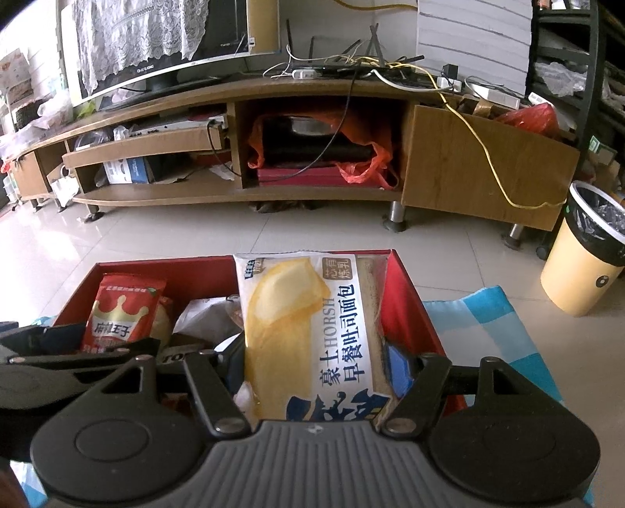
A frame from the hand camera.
farther from viewpoint the surface at <413, 139> vs the surface at <289, 43>: the surface at <289, 43>
the surface at <405, 178> distance from lens: 23.6 in
which farther the surface at <215, 319> vs the surface at <268, 414>: the surface at <215, 319>
lens-to-surface at <120, 82> distance: 26.5 in
depth at the surface at <386, 431>: 2.1 in
